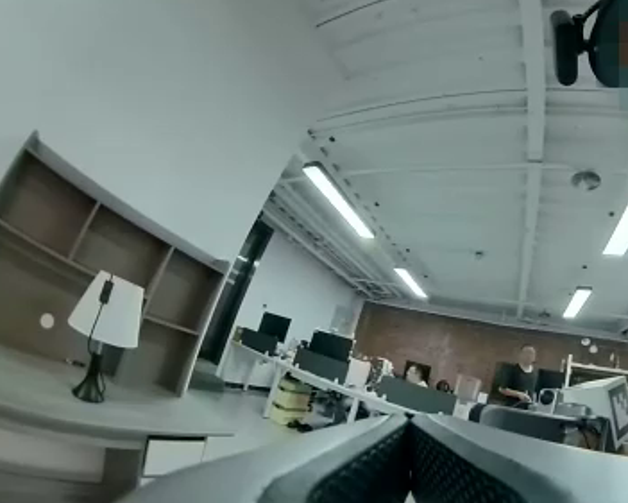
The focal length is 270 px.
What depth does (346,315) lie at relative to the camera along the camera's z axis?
5.365m

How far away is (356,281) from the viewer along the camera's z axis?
5.281m

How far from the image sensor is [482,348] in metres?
4.043

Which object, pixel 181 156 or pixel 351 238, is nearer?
pixel 181 156

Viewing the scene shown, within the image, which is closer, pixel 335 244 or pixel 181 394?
pixel 181 394

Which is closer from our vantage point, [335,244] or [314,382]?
[314,382]

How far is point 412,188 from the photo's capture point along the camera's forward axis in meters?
2.695

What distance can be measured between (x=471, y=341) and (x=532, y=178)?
3669 millimetres

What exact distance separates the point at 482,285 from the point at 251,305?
152.40 inches

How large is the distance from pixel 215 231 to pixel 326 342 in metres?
2.443

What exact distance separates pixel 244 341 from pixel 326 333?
1453mm

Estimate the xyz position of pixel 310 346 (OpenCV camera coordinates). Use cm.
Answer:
(-8.5, 122.7, 347.6)

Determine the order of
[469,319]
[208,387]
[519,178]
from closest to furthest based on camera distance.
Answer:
[519,178]
[208,387]
[469,319]

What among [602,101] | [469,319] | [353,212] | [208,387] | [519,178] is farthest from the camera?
[469,319]

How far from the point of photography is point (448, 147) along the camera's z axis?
6.637 ft

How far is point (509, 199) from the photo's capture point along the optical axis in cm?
210.5

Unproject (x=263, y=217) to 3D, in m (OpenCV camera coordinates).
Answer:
(-0.831, -0.561, 4.693)

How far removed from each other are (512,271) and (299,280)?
145.74 inches

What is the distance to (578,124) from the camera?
1.188 meters

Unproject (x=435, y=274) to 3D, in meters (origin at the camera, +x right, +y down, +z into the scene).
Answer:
(2.042, 0.375, 4.258)

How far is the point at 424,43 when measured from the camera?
1.409 metres

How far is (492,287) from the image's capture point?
3750 mm

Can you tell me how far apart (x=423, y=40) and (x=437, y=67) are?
0.203m
